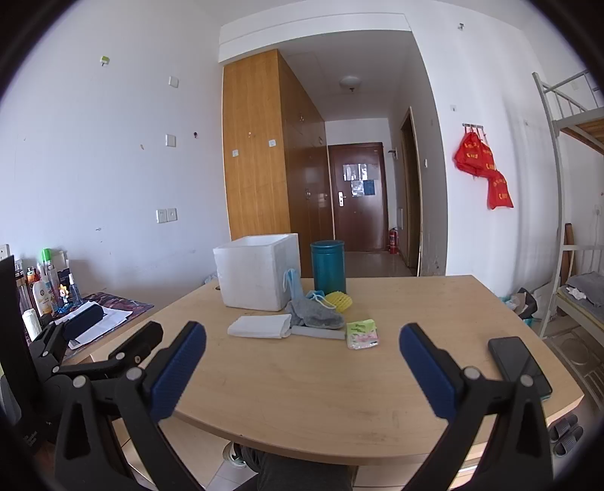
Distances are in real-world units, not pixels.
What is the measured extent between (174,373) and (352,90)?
3.391 m

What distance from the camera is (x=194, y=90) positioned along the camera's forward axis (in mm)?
1351

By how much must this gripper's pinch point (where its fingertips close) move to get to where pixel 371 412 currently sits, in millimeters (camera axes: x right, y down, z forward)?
(83, 154, 99)

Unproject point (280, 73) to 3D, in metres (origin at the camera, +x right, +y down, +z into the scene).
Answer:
(-0.203, -1.668, 1.604)

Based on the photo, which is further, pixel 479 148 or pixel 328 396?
pixel 479 148

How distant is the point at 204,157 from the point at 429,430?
1.984m

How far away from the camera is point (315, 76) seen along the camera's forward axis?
2.103 m

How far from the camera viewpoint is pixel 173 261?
136.5cm

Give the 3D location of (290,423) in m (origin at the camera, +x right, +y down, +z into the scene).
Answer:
(-0.014, 0.199, 0.224)

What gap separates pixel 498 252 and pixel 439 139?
101.2 centimetres

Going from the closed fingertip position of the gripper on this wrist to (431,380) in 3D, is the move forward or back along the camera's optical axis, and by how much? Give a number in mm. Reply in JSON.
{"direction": "back", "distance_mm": 55}

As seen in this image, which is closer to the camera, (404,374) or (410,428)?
(410,428)

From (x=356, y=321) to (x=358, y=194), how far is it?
386.6 centimetres

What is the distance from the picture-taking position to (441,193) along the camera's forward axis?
1.527m

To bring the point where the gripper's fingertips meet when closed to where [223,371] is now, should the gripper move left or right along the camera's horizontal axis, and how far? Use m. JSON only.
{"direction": "left", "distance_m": 0.129}

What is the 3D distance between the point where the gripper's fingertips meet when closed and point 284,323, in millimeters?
323

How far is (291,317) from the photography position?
0.470 m

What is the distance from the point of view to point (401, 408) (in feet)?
0.733

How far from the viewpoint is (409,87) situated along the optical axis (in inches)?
67.97

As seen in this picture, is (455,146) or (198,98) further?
(198,98)

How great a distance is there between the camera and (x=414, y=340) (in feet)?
0.302

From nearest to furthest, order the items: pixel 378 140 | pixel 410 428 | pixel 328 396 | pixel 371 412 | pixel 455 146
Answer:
1. pixel 410 428
2. pixel 371 412
3. pixel 328 396
4. pixel 455 146
5. pixel 378 140

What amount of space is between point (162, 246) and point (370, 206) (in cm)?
355.7

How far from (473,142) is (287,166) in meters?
1.519

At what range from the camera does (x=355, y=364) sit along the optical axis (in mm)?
326

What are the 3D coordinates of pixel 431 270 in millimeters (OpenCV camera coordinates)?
(1206, 124, 1933)

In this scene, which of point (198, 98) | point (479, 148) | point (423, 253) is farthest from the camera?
point (423, 253)
